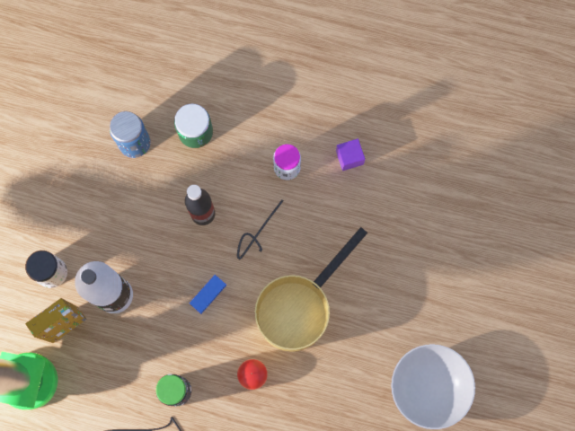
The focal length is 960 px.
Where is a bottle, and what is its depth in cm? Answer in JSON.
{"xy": [103, 287], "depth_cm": 202.0}
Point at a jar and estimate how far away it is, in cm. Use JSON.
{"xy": [287, 162], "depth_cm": 223.7}
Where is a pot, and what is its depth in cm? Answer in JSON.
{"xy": [298, 305], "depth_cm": 226.8}
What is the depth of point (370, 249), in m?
2.301
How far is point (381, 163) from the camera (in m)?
2.345
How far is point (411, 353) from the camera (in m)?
2.200
